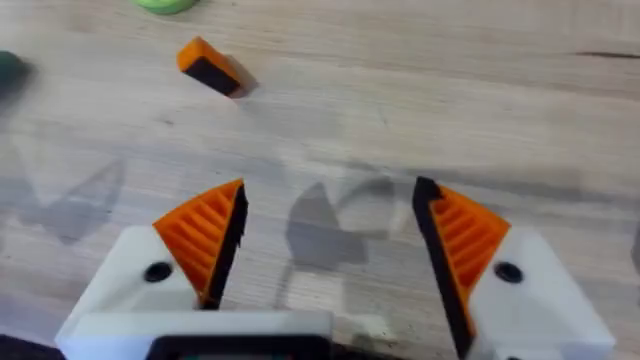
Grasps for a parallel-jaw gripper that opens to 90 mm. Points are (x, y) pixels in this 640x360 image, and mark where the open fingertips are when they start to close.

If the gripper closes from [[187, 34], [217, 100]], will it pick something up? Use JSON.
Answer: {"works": true}

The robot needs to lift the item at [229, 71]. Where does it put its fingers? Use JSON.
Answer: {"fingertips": [[189, 91], [224, 36]]}

